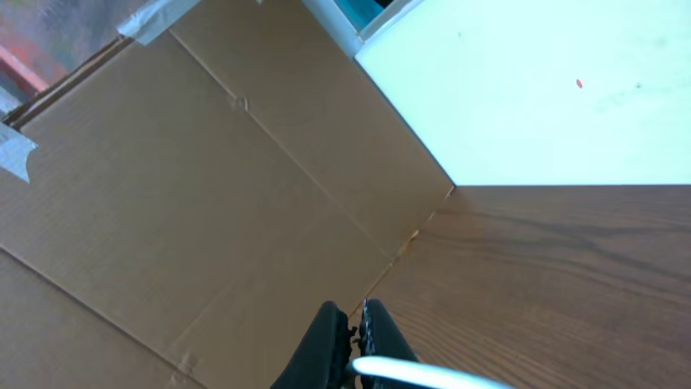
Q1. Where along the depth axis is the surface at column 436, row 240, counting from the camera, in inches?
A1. 26.1 inches

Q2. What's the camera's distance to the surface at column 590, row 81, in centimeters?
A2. 39.3 centimeters

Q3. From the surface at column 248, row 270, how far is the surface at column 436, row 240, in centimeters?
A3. 34.6 centimeters

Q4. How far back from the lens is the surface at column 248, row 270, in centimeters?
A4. 59.6 centimeters

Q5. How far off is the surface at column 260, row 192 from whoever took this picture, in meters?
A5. 0.601 meters

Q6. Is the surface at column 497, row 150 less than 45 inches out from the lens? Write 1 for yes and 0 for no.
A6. 1

